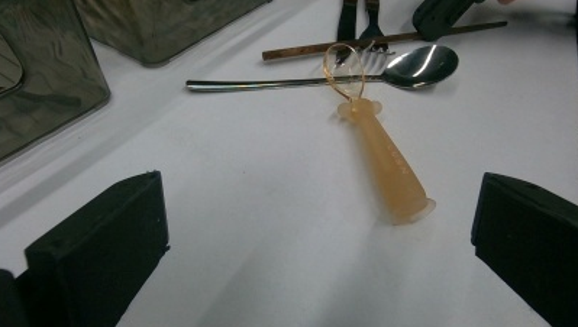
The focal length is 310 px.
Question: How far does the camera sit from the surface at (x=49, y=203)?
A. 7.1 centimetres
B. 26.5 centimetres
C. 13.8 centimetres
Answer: C

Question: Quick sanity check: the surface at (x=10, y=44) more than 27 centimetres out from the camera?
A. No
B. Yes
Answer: A

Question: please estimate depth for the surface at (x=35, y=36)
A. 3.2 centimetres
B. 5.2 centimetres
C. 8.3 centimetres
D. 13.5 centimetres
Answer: D

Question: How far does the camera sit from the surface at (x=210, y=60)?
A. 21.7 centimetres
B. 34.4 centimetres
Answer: A

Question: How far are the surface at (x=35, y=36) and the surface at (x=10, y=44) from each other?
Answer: 1.0 centimetres

